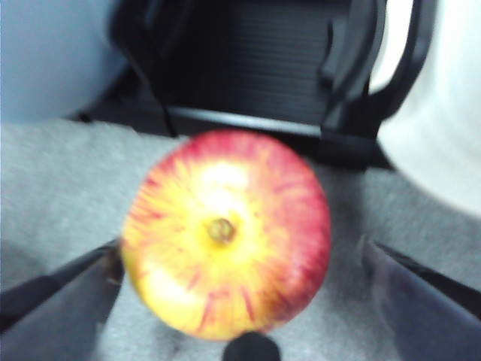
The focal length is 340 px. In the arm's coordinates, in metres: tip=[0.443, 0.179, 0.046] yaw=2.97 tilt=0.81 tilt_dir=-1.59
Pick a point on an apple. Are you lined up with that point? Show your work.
Apple: at (225, 233)
Where the gripper would land if lowered vertically: (246, 244)
Error right in the picture ≈ 0.000 m
Error up in the picture ≈ -0.005 m, after correcting for the viewing angle (in raw pixels, the point is above the landing spot)
Picture right, in the arm's axes = (cos(yaw), sin(yaw)) = (cos(2.97), sin(2.97)) = (-0.985, 0.171)
Picture up, in the arm's axes = (-sin(yaw), cos(yaw)) = (-0.171, -0.985)
Move = error right × picture right + error up × picture up = 0.000 × (-0.985, 0.171) + (-0.005) × (-0.171, -0.985) = (0.001, 0.005) m
Target = tip + move = (0.443, 0.179) + (0.001, 0.005) = (0.444, 0.184) m
Distance to move = √(0.001² + 0.005²) = 0.005 m
Lined up (within 0.02 m)? 0.005 < 0.02, so yes
